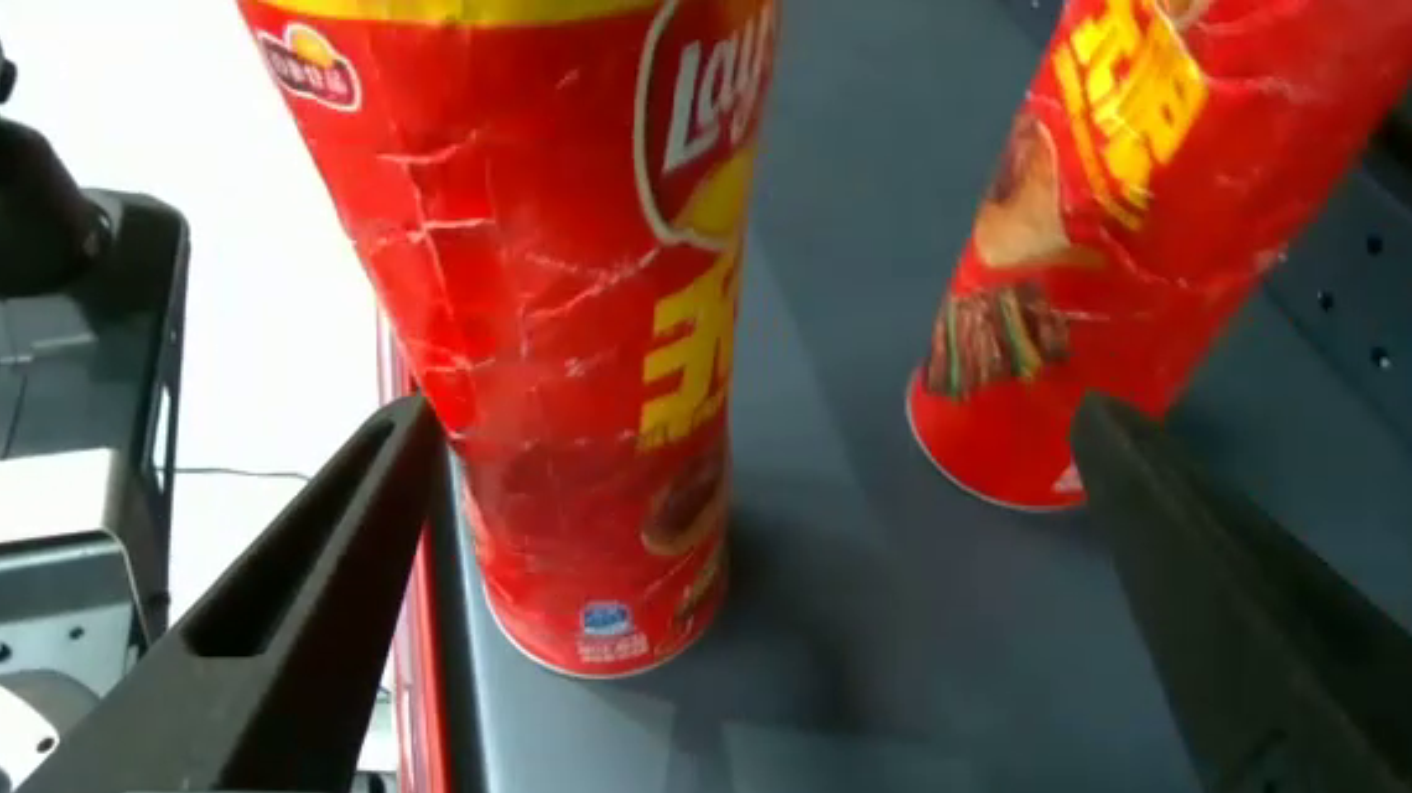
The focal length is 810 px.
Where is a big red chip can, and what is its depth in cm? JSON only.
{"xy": [1202, 110], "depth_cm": 13.1}
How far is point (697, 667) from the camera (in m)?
0.219
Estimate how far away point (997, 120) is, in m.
0.336
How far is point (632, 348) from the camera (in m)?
0.117
